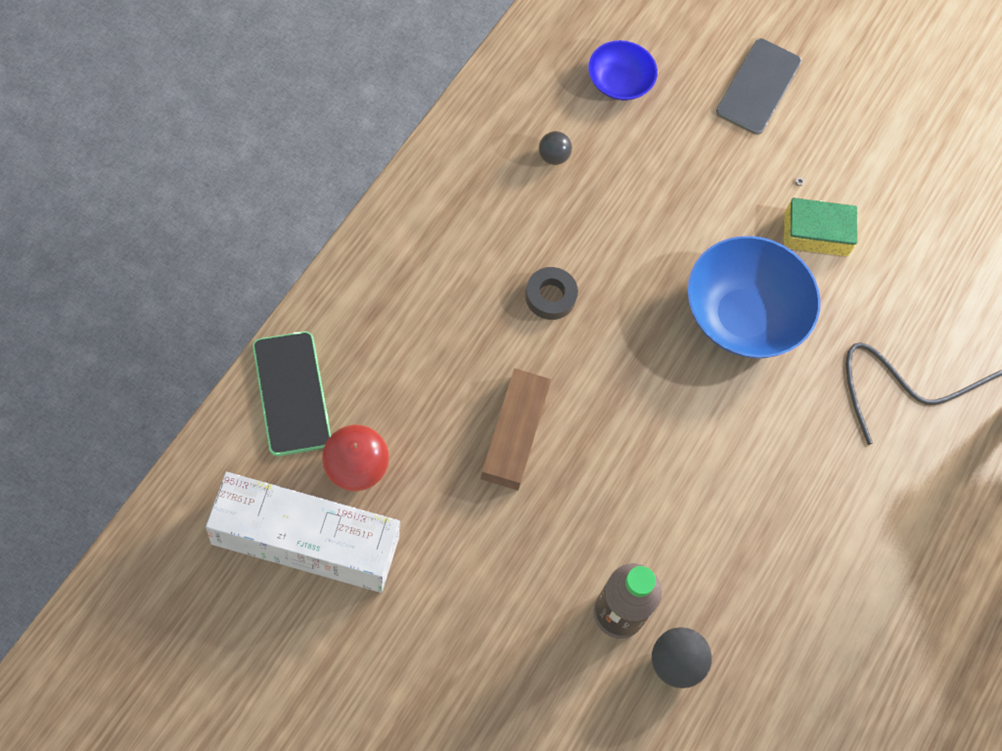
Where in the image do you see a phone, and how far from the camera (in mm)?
[292,393], 1713 mm

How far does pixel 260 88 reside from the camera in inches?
114.09

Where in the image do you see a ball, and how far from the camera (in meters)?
(555, 148), 1.840 meters

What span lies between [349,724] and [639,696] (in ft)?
1.059

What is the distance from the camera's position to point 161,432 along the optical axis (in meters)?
2.599

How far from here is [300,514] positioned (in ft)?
5.229

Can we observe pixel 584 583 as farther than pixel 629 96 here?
No

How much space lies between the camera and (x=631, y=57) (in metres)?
1.939

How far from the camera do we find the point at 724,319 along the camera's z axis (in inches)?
71.13

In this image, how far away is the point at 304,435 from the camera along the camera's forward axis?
169.4 cm

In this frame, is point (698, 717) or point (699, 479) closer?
point (698, 717)

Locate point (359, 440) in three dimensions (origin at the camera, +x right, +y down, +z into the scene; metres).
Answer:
(-0.160, 0.073, 1.633)

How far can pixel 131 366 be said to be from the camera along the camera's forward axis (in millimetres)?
2643

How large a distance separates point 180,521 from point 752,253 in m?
0.770

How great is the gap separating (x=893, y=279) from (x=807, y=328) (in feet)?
0.556

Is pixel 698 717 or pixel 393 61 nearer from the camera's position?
pixel 698 717

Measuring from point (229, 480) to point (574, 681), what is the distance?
0.445 m

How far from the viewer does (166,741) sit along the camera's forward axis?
1554mm

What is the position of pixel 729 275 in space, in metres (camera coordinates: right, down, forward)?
(0.288, -0.126, 1.823)
